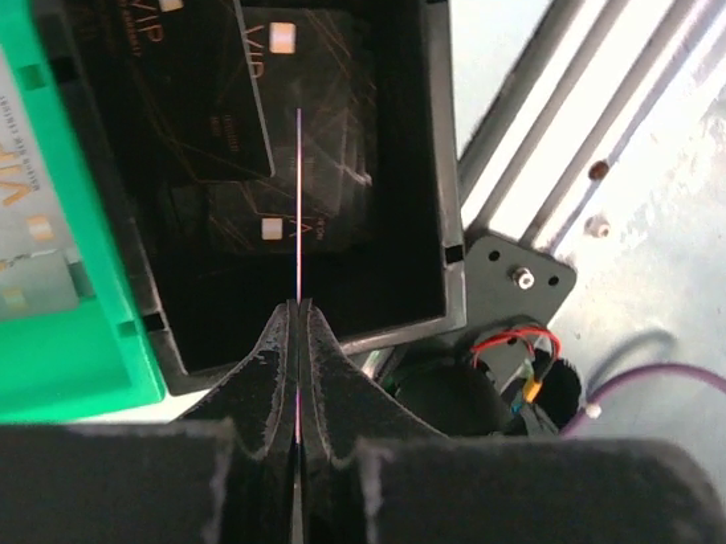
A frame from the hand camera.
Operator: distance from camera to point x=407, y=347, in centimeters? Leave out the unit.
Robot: 31.9
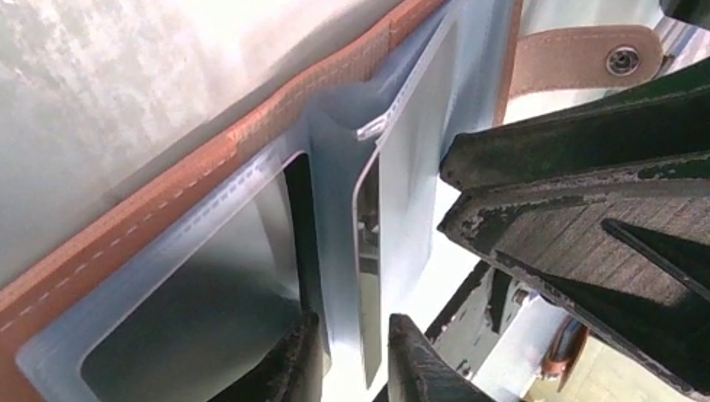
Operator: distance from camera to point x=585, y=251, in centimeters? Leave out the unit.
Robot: 15.0
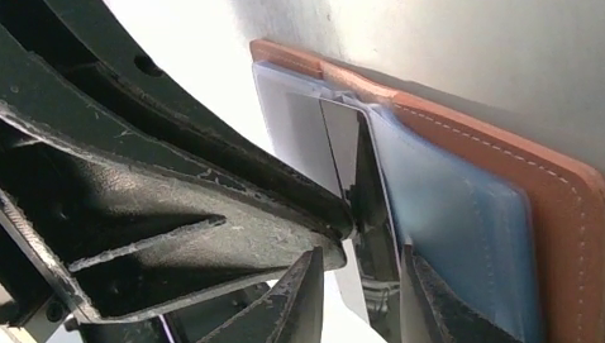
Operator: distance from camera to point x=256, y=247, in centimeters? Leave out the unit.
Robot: 16.0
